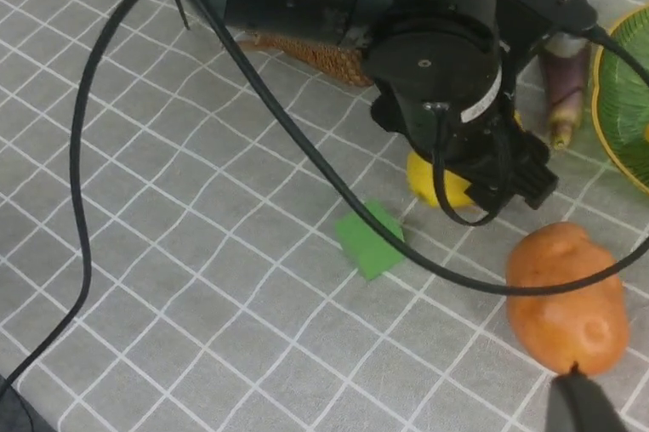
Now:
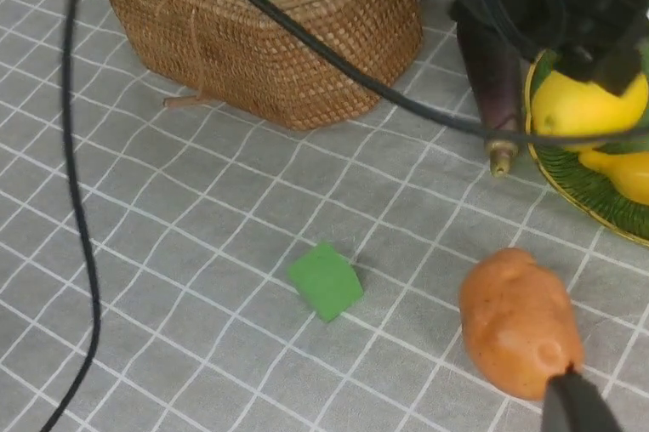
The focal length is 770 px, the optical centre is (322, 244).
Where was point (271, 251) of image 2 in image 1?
[318, 204]
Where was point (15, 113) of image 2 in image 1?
[72, 44]
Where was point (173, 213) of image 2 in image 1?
[222, 157]
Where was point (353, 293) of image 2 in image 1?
[397, 254]
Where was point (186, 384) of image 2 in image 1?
[224, 327]
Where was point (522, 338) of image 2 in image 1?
[569, 314]
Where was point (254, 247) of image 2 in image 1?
[301, 199]
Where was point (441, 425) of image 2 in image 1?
[475, 392]
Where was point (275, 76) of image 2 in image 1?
hidden
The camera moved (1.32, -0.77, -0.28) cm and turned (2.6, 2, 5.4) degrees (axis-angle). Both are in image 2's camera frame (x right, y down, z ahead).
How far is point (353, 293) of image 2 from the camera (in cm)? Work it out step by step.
Match in image 1: (397, 254)
Lens distortion: small
With the camera's turn undone = (397, 254) rotated by (-2.6, -2, -5.4) degrees = (372, 283)
Parallax in x = 372 - 353 = 19 px
Pixels from centre = 372 - 322 = 50 px
Depth = (focal length * move right - pixels from centre * move ahead) / parallax = (770 * 1.32 - 50 * (-0.28)) / 19 = (1016.4 - (-14)) / 19 = 1030.4 / 19 = 54.2 cm
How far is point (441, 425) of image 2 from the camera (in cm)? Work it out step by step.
Match in image 1: (475, 392)
Lens distortion: small
With the camera's turn undone = (475, 392) rotated by (-2.6, -2, -5.4) degrees = (463, 414)
Parallax in x = 463 - 441 = 22 px
Pixels from centre = 463 - 322 = 141 px
Depth = (focal length * move right - pixels from centre * move ahead) / parallax = (770 * 1.32 - 141 * (-0.28)) / 22 = (1016.4 - (-39.48)) / 22 = 1055.88 / 22 = 48.0 cm
